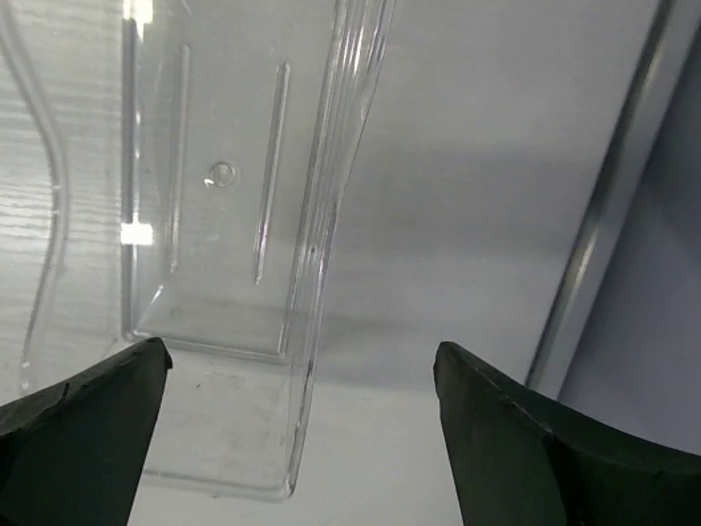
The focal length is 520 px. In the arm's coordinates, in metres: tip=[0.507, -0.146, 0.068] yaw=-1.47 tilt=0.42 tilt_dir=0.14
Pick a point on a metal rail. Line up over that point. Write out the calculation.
Metal rail: pixel (625, 209)
Going straight down, the gripper lands at: (307, 275)
Error right in the picture: about 0.112 m
Error up in the picture: about 0.026 m
Picture right, in the arm's axes = (cos(yaw), sin(yaw)) = (cos(-1.47), sin(-1.47)) = (0.101, -0.995)
Picture up, in the arm's axes = (-sin(yaw), cos(yaw)) = (0.995, 0.101)
Move = error right * picture right + error up * picture up = 0.112 * (0.101, -0.995) + 0.026 * (0.995, 0.101) = (0.037, -0.109) m
Target = tip + move = (0.507, -0.146) + (0.037, -0.109) = (0.544, -0.255) m
Length of the move = sqrt(0.037^2 + (-0.109)^2) = 0.115 m
Lined up to begin with (within 0.02 m)? 0.115 >= 0.02, so no
